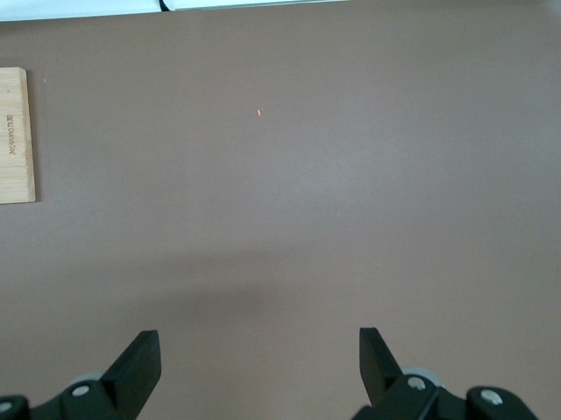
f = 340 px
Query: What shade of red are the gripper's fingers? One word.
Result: Black
Query: Estimate depth: point x=117, y=353.
Result: Approximately 609 millimeters
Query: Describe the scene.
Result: A mostly bare, smooth grey-brown surface fills the view, with a tiny orange speck on it. A piece of pale wood with dark lettering is cut off by the left edge, and two black gripper fingers reach in from the bottom corners. A strip of something pale runs along the top left.
Query: Work out how far the spot seen at x=16, y=136 is from point x=52, y=25.
Result: Approximately 210 millimeters
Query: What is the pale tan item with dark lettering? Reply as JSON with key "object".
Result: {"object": "piece of wood"}
Query: What's the camera depth reading for the spot seen at x=16, y=136?
Result: Approximately 589 millimeters
